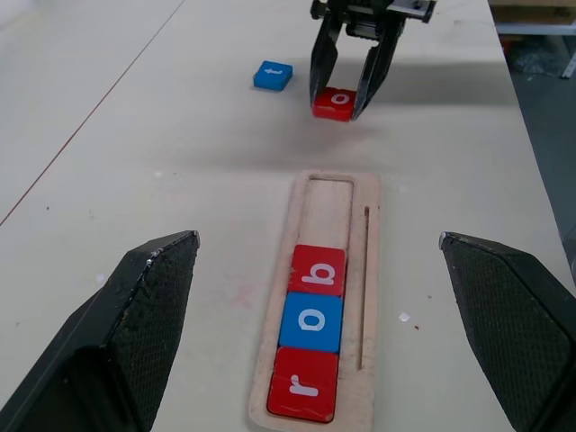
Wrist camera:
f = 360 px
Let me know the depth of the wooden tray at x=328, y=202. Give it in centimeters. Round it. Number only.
24
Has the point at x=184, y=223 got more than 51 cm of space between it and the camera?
no
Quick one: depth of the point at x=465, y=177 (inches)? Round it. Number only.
10
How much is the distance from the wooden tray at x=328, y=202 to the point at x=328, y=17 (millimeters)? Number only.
141
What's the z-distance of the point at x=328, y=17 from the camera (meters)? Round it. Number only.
0.26
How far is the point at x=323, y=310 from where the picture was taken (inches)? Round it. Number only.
7
